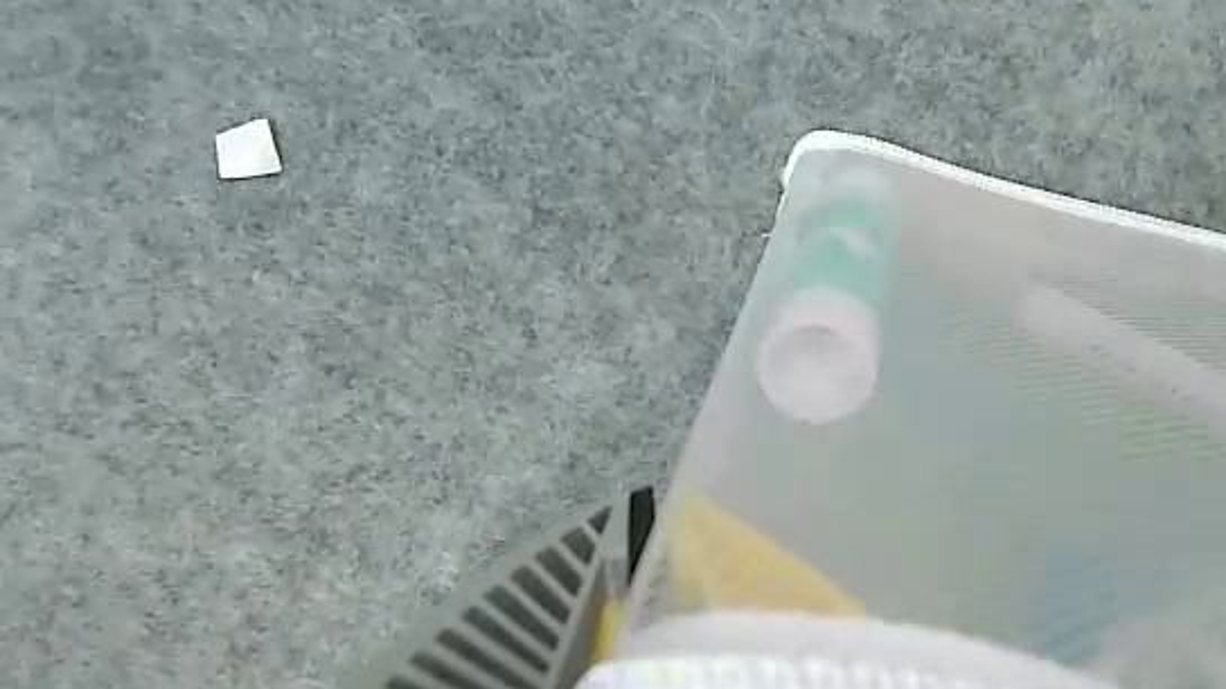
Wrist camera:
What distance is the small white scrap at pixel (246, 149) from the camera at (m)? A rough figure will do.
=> That's 0.23 meters.
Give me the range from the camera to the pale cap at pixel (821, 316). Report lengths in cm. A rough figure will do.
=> It's roughly 18 centimeters from the lens.
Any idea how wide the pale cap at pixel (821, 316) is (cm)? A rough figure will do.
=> About 2 centimeters across.
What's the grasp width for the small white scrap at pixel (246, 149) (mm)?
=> About 15 millimeters.
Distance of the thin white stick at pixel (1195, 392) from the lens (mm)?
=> Depth: 189 millimeters.
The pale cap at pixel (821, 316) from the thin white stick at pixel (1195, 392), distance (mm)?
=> Around 72 millimeters, point to point.
